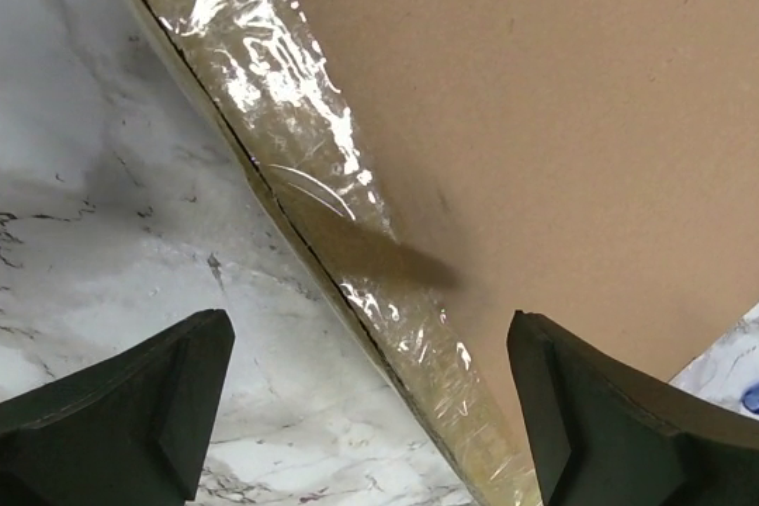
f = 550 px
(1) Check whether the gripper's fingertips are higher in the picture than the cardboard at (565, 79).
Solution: No.
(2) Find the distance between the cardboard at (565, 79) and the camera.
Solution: Roughly 145 mm.
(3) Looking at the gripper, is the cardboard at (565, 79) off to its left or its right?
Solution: right
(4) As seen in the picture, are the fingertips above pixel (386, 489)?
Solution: Yes.
